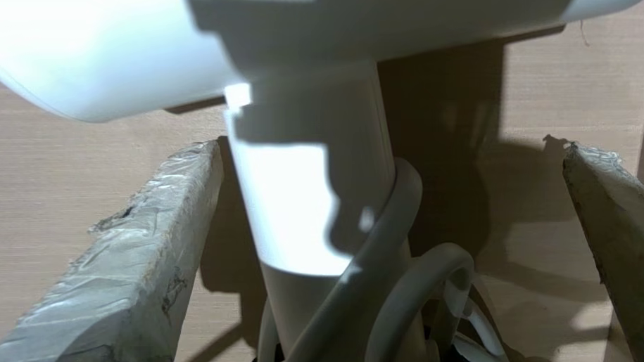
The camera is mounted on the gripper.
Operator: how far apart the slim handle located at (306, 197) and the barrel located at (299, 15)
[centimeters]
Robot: About 4.0cm.
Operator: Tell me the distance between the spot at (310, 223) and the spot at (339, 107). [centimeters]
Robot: The distance is about 2.8cm.
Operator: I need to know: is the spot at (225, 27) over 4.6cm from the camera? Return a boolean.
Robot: true
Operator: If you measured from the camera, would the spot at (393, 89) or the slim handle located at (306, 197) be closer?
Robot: The slim handle located at (306, 197) is nearer.
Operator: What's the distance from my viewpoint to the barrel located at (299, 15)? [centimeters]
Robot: 8.9cm or so.
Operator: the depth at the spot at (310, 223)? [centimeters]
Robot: It's 10.6cm away.
